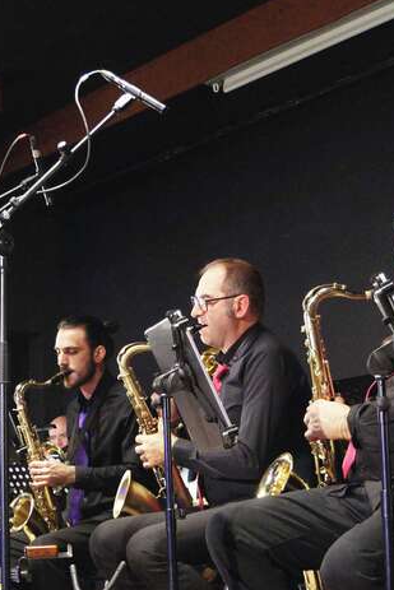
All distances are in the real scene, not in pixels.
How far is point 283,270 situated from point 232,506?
3.89 metres

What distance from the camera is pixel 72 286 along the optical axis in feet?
29.2

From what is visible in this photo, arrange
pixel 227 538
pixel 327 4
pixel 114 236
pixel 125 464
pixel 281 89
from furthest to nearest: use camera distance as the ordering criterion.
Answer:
pixel 114 236, pixel 281 89, pixel 327 4, pixel 125 464, pixel 227 538

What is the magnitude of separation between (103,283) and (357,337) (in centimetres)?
277

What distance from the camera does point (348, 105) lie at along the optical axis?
262 inches

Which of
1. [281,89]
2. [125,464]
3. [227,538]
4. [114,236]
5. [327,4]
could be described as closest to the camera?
[227,538]

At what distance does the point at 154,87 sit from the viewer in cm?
684

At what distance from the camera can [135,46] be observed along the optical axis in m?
6.73

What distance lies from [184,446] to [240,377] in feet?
1.20

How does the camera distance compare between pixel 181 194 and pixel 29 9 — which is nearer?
pixel 29 9

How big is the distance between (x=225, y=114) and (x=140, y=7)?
1251 millimetres

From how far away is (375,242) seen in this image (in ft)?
20.8

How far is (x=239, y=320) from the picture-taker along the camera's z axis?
159 inches

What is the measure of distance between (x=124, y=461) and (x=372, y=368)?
2410mm

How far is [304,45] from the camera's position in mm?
6183

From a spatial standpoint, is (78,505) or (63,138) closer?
(78,505)

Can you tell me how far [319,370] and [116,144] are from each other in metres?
4.47

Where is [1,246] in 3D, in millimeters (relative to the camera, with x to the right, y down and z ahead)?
(-544, -135, 2986)

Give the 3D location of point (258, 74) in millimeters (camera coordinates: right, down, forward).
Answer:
(370, -1332, 6530)

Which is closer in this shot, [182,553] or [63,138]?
[182,553]

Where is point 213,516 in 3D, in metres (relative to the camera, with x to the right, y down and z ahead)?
(0.05, 0.65, 3.11)

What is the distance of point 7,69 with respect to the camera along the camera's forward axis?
7003 mm

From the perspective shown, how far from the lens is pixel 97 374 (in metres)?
5.06
